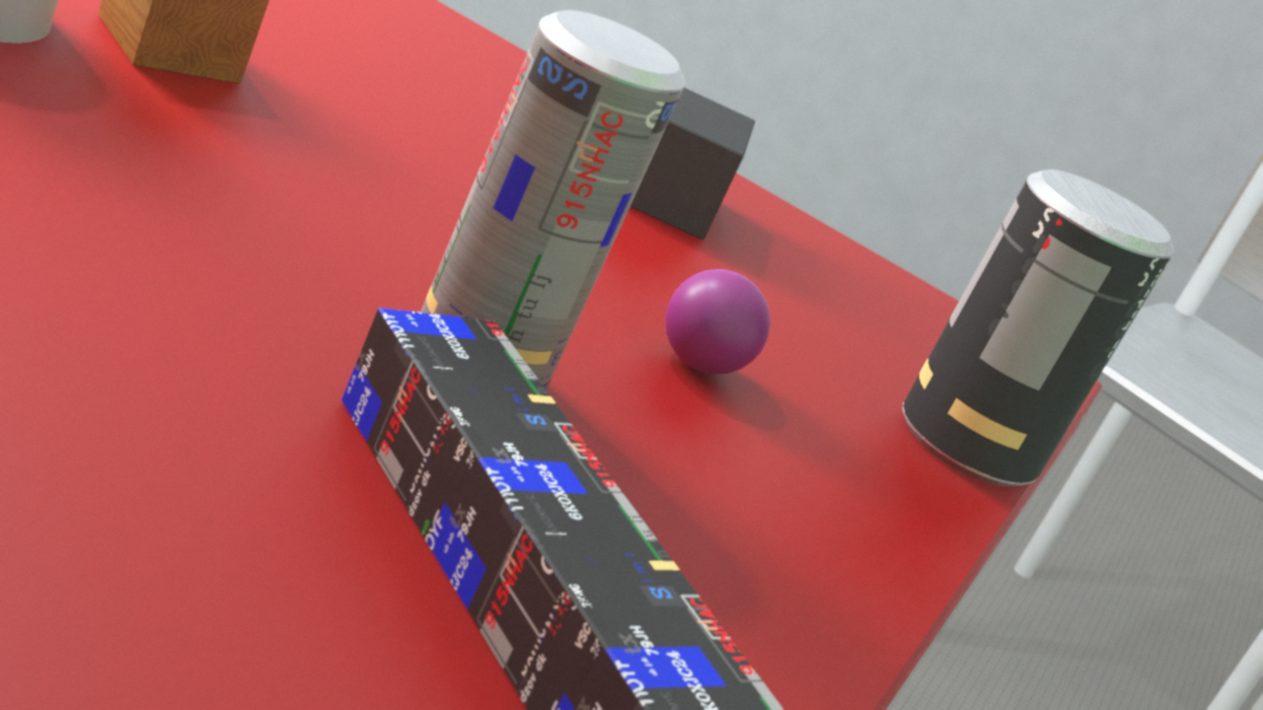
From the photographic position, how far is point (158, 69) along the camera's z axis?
0.782m

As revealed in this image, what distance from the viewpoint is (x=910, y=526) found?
697mm

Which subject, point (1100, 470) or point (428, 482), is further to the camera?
point (1100, 470)

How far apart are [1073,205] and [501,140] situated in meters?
0.244

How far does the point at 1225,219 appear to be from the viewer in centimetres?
242.6

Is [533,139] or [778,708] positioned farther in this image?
[533,139]

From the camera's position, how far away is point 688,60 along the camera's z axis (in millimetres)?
3195

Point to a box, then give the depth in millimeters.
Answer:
(694, 164), 860 millimeters

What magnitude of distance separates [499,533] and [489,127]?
1.338 ft

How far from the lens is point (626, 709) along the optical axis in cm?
46.2

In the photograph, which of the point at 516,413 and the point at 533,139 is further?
the point at 533,139

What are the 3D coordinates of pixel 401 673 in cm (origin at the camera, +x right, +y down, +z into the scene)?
(-6.3, 8.6, 49.1)

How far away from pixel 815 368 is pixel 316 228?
0.228 m

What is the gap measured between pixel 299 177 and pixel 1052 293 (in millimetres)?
310

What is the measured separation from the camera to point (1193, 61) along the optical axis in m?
3.268

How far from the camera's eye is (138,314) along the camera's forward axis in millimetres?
598

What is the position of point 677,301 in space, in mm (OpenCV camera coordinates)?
(18, -22, 726)

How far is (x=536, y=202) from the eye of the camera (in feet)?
1.985
